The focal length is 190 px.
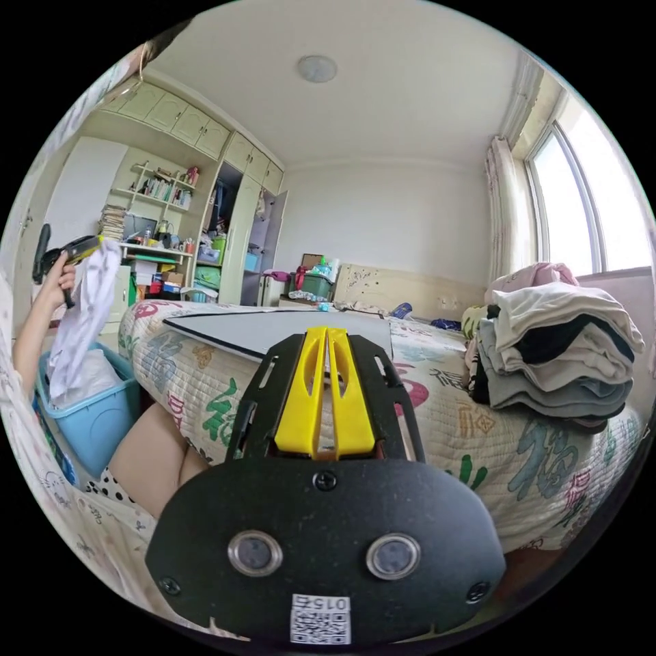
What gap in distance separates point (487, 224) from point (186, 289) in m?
4.27

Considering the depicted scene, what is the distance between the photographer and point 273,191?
10.120 feet

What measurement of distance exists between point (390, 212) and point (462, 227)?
1.15 meters

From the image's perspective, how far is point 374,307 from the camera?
2.46 meters

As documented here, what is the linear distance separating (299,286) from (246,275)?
1314 mm

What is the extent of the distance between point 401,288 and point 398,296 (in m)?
0.14

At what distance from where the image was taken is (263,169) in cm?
265.4

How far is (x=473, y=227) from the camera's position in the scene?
213.3cm

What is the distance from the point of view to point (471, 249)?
221.6 centimetres

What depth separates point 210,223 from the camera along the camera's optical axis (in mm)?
2258

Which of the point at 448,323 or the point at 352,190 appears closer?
the point at 448,323

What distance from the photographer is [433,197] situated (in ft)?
7.55

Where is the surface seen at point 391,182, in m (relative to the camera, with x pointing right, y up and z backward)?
(1.035, 2.492, -2.506)

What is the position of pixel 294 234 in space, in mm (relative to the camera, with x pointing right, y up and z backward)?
(-597, 1767, -3163)

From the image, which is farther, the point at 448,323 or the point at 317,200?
the point at 317,200

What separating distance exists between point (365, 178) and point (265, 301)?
2.69 metres

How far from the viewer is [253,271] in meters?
3.36

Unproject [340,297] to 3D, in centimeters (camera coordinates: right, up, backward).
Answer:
(18.6, 55.1, -289.1)

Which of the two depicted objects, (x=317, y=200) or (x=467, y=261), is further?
(x=317, y=200)

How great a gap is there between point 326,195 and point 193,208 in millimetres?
2209

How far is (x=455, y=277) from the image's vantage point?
2.37 metres
